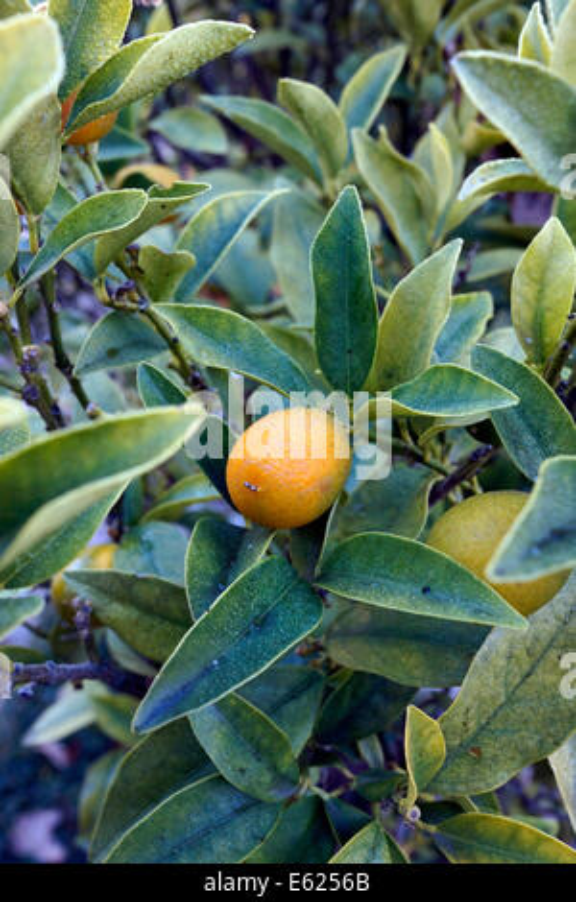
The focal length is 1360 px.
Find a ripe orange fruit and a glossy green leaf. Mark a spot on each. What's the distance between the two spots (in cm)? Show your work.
Ripe orange fruit: at (482, 542), depth ≈ 31.6 cm
Glossy green leaf: at (411, 580), depth ≈ 30.1 cm
Offset across the image ≈ 1.9 cm
Depth offset = 31.6 − 30.1 = 1.5 cm
Straight-line distance = √(offset across the image² + depth offset²) = √(1.9² + 1.5²) = 2.4 cm
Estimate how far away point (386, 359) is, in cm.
33.6
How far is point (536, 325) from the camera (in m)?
0.331
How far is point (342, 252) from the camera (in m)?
0.326
